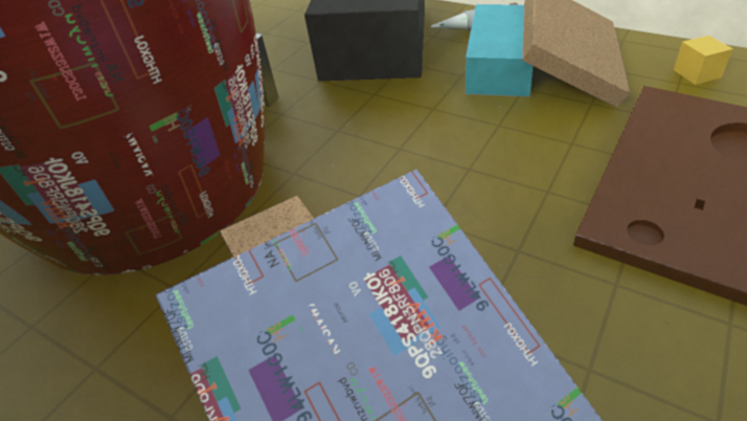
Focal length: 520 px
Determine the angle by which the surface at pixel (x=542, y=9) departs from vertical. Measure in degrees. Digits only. 63
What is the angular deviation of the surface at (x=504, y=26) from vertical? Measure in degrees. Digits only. 90
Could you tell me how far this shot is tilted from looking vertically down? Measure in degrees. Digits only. 45
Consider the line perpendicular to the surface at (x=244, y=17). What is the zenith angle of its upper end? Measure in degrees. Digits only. 86
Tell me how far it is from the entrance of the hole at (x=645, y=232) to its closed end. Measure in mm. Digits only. 4
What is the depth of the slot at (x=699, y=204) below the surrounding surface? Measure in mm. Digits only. 6
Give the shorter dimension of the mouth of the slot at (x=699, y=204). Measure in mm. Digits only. 5
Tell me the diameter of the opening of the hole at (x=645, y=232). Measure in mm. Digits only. 21
